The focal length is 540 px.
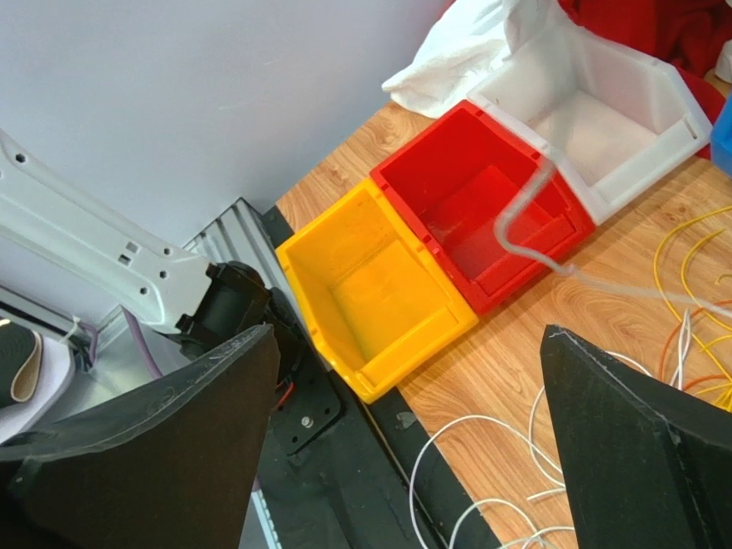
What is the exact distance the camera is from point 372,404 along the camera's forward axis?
497mm

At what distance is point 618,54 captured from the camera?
1.461 feet

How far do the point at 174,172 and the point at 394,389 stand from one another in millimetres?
444

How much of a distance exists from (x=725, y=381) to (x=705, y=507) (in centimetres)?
34.5

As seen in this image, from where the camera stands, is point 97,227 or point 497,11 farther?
point 497,11

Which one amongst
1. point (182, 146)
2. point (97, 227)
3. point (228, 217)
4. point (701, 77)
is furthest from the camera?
point (228, 217)

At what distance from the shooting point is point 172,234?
78.3 cm

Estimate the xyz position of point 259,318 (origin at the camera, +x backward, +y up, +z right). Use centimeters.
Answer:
(-48.4, -3.9, -9.4)

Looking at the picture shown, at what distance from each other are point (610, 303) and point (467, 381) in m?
0.133

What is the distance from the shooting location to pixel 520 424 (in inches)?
15.79

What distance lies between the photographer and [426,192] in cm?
55.9

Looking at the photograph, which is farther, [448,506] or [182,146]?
[182,146]

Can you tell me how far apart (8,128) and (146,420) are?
686mm

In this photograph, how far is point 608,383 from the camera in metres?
0.096

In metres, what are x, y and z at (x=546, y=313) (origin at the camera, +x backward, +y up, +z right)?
(-0.437, -0.033, 0.152)

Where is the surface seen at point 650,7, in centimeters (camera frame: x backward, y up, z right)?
(-41.7, 21.9, 23.3)

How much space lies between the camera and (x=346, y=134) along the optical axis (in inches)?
31.19

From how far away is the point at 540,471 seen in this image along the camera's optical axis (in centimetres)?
37.5

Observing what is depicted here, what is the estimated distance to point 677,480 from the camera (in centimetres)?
6.9

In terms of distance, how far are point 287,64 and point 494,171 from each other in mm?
328

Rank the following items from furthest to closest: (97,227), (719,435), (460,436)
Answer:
1. (460,436)
2. (97,227)
3. (719,435)

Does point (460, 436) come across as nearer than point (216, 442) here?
No

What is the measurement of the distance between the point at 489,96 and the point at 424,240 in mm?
179
